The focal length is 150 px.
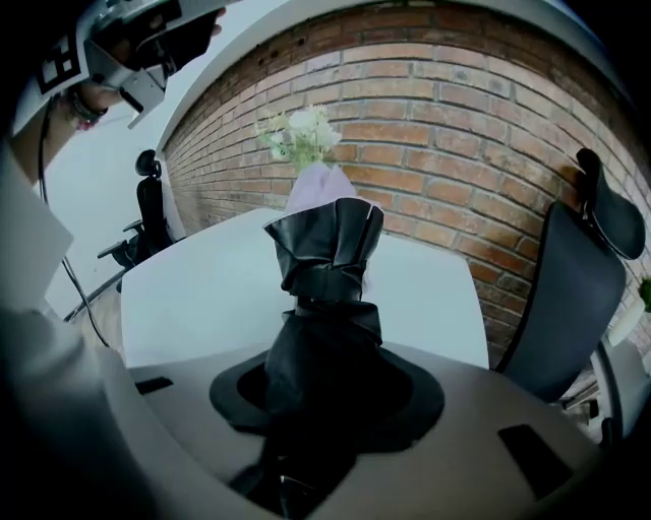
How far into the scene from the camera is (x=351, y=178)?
1.359 ft

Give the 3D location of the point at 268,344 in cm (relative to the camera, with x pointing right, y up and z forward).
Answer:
(-8.0, -11.3, 18.4)

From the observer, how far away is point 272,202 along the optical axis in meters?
0.61

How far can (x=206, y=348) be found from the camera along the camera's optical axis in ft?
0.54

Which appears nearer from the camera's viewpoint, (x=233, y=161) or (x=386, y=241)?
(x=386, y=241)

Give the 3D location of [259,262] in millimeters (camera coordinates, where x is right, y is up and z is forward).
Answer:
(-151, -4, 326)

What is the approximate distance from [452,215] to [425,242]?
103 millimetres

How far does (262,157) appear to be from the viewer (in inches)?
20.50

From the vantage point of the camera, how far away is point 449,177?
28.7 centimetres

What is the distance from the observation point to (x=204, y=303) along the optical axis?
22.7 centimetres

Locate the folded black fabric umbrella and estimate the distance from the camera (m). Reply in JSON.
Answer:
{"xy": [327, 265], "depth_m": 0.089}

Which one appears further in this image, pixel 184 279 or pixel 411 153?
pixel 411 153

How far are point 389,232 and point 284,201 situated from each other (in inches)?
16.19

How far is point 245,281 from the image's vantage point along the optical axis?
0.28m

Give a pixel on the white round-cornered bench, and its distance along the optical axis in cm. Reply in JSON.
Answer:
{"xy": [202, 296], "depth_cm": 23.8}

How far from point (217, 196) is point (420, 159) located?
3.584 ft

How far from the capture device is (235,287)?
262mm

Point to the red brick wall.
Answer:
[459, 122]

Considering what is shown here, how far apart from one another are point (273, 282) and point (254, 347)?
0.406 ft
